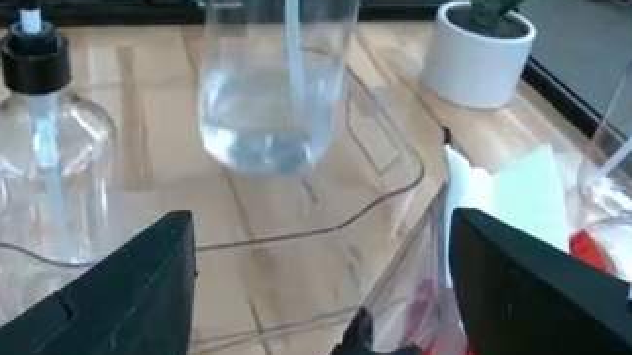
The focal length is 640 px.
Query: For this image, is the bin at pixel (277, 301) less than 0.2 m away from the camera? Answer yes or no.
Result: No
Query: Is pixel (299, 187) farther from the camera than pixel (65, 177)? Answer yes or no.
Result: Yes
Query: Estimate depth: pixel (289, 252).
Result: Estimated at 0.443 m.
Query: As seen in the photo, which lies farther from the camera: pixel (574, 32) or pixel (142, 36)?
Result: That would be pixel (574, 32).
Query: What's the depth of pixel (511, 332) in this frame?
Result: About 0.097 m from the camera.
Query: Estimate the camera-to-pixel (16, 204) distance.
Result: Its depth is about 0.269 m.
